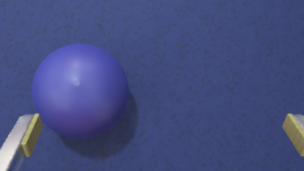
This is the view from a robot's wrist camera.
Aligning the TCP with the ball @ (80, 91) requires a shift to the left.
